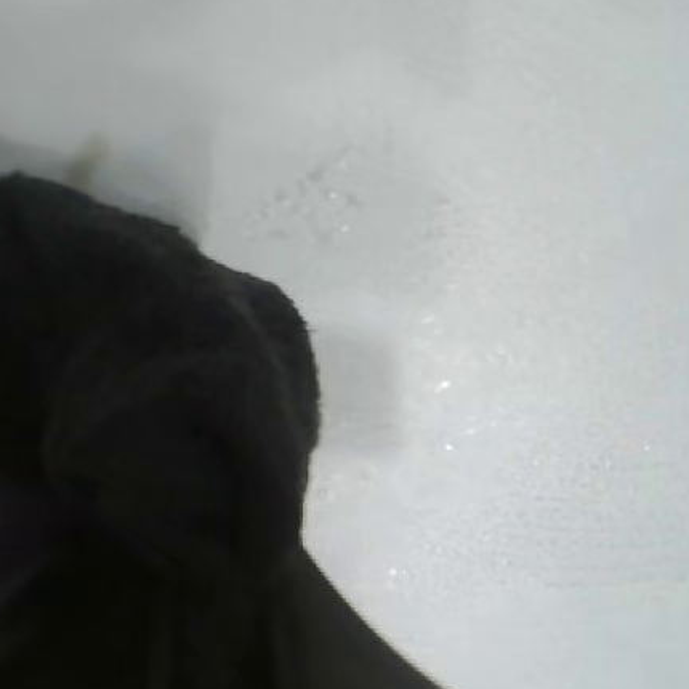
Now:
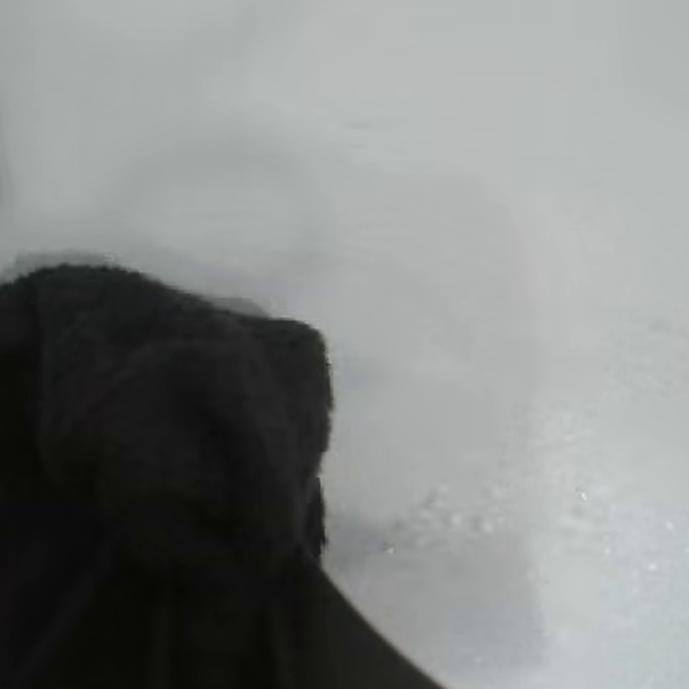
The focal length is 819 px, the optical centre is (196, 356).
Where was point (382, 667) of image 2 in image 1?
on the gripper
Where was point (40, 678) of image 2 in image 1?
on the gripper
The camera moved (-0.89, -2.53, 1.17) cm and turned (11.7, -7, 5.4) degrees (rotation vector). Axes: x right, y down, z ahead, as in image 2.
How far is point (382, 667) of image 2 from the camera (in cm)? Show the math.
Same point in image 1: it moves with the camera, so can't triangulate
Depth by eye ≈ 7.7 cm
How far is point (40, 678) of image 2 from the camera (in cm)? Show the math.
Same point in image 1: it moves with the camera, so can't triangulate
Depth by eye ≈ 7.6 cm
